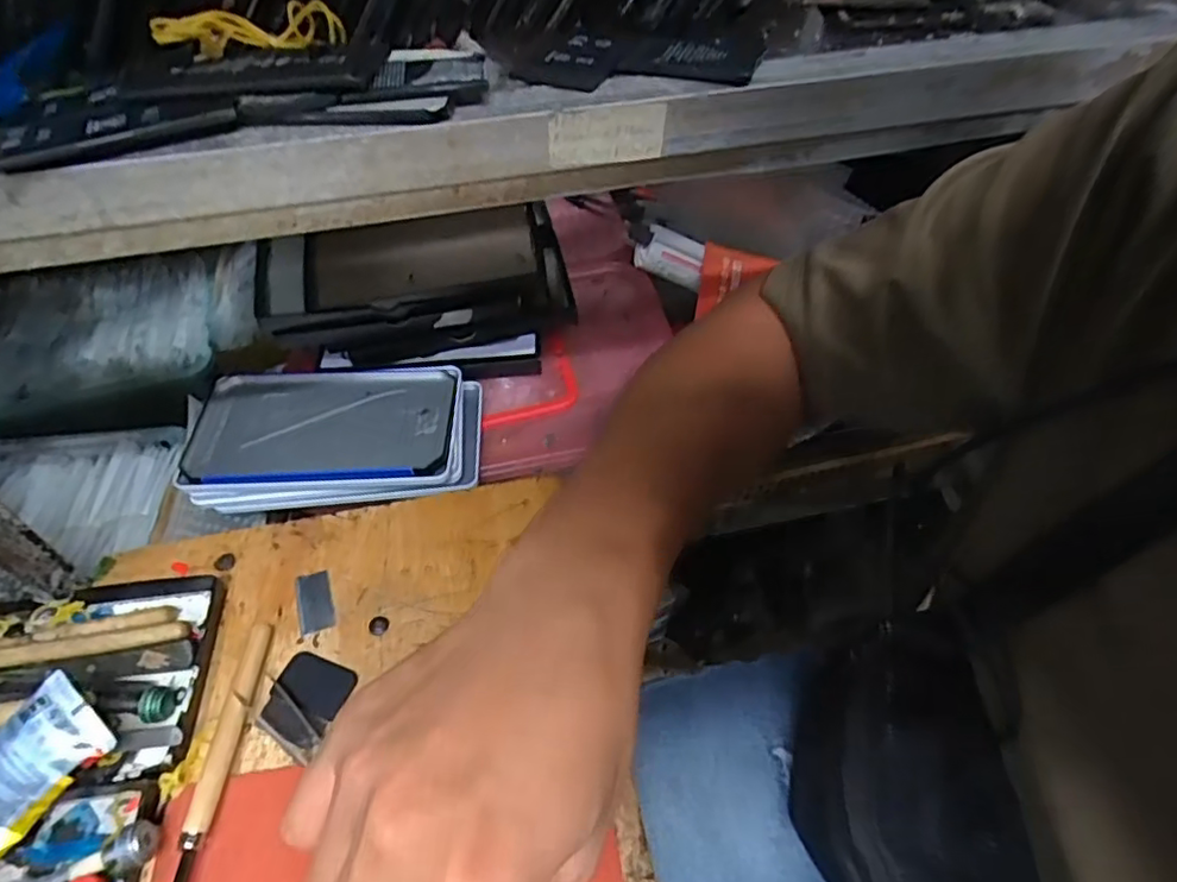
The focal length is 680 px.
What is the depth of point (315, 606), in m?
0.388
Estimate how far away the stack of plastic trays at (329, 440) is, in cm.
48.5
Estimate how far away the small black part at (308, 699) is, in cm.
35.4
